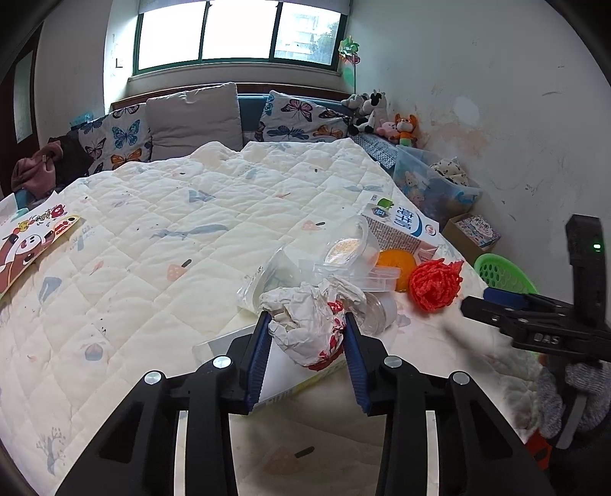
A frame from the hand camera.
Input: Depth to the spot at pixel x=404, y=279, please.
1. 24.4 centimeters
2. 16.5 centimeters
Output: 1
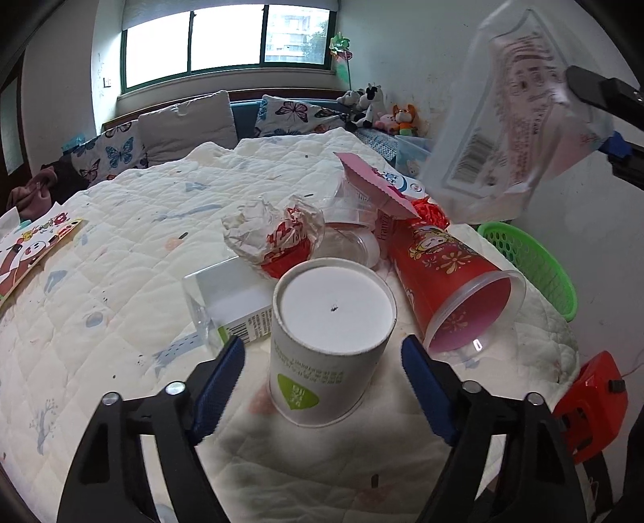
Input: Depth to the spot at pixel x=170, y=280, please.
1. 42.3 centimeters
2. 20.8 centimeters
Output: 2
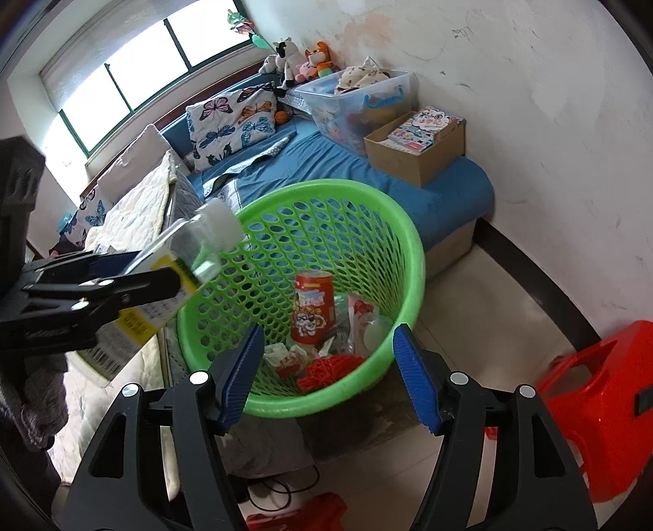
Input: Depth to the spot at pixel x=318, y=139, please.
1. 47.3 centimeters
2. 68.9 centimeters
3. 100.5 centimeters
4. 146.5 centimeters
Output: 3
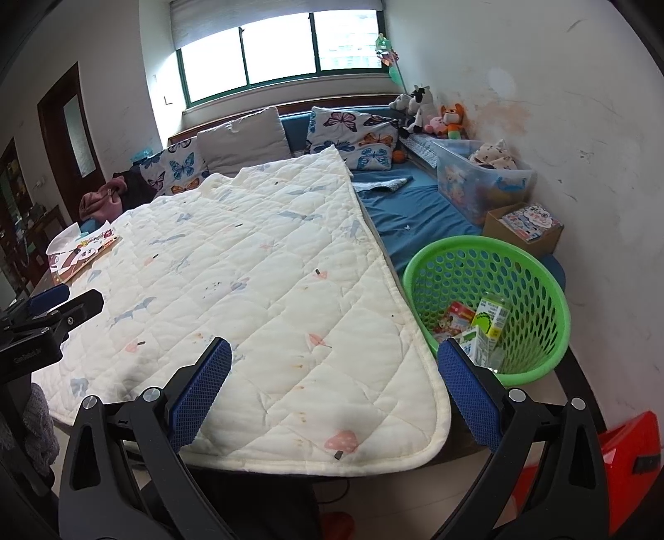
Input: Depth to the spot at pixel x=279, y=82, please.
1. 186.9 centimeters
2. 378.3 centimeters
Output: 1
